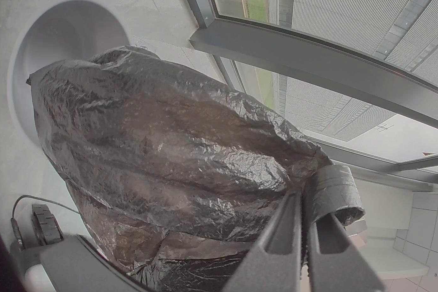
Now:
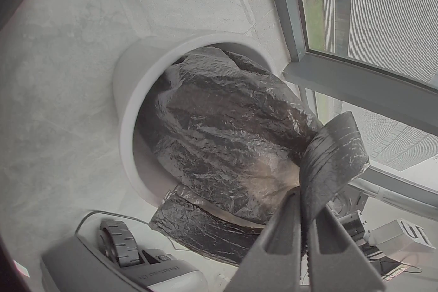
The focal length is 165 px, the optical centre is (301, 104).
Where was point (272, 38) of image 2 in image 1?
[173, 4]
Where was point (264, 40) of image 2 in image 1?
[162, 6]
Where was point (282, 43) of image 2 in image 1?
[186, 9]
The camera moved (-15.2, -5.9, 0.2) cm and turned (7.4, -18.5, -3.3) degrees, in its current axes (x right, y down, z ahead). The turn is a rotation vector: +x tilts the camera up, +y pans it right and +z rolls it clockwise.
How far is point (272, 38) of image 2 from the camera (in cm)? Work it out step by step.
Same point in image 1: (173, 4)
Lens distortion: too large to triangulate
Depth: about 57.4 cm
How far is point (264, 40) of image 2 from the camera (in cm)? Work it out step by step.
Same point in image 1: (162, 6)
Lens distortion: too large to triangulate
Depth: about 53.8 cm
